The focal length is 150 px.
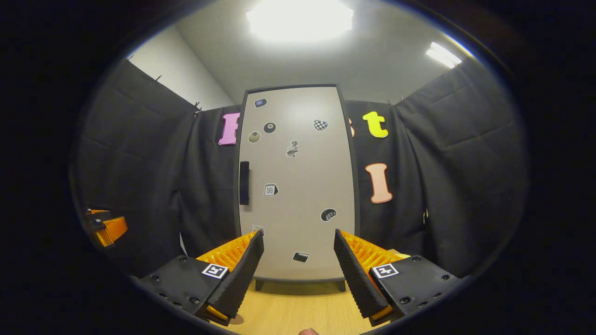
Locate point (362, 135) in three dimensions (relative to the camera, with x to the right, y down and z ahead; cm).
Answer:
(44.9, -28.7, 97.1)

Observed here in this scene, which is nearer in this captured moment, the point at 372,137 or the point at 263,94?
the point at 263,94

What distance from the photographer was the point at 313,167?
0.426 m

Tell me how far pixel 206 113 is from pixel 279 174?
1180 millimetres

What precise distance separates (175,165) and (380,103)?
1.777 m

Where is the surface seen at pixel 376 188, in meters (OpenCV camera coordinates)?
(0.521, 0.135, 0.898)

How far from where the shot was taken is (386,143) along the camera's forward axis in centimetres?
93.4

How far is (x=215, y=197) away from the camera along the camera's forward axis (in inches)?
35.10

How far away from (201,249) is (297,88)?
1297 mm

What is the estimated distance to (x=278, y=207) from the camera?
1.370 feet

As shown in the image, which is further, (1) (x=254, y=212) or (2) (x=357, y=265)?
(1) (x=254, y=212)

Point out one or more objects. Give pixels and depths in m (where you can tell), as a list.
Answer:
- tall pale cabinet (298,186): 0.422 m
- table (288,311)

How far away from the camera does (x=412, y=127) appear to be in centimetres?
82.6

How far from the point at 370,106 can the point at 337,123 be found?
845 millimetres

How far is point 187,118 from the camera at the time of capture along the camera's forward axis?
1001mm

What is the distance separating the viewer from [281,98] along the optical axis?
488 millimetres

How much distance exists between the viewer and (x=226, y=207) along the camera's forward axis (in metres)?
0.880

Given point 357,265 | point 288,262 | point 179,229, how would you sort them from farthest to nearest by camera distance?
point 179,229 → point 288,262 → point 357,265
